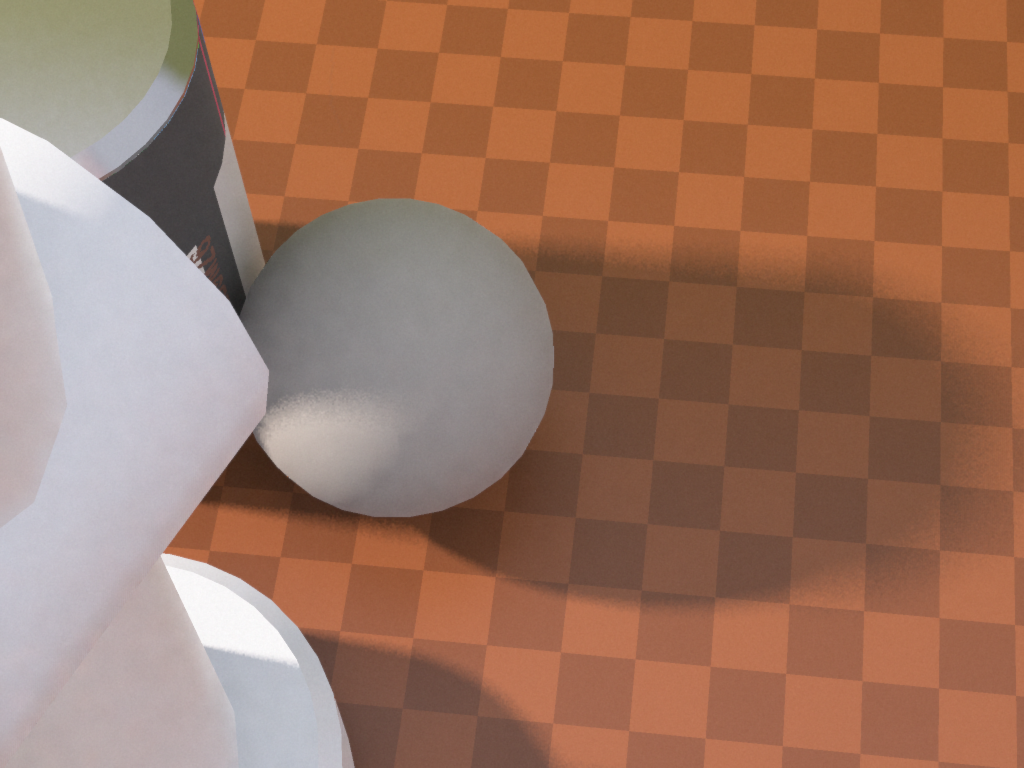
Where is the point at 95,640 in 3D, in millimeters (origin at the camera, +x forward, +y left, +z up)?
(254, 55, -34)

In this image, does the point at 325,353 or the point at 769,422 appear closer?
the point at 325,353

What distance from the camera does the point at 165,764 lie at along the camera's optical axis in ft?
1.02

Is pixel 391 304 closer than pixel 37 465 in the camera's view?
No

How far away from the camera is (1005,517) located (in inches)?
16.27

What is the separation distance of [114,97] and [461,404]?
0.09 meters

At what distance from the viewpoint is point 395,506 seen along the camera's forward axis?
0.39 meters

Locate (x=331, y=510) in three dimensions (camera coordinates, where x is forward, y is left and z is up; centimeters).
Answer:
(42.0, 4.0, -2.8)

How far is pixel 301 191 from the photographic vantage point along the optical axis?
1.517ft

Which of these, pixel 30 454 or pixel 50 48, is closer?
pixel 30 454

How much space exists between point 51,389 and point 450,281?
156 mm

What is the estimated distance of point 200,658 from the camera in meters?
0.33

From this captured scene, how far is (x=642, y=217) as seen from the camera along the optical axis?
45.5 centimetres

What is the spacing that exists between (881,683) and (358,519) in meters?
0.12

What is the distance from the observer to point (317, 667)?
0.37 metres

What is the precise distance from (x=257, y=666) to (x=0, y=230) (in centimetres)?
18.5

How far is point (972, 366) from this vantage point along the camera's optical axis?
0.43 m

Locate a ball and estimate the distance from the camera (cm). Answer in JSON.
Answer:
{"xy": [398, 357], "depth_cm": 36.6}
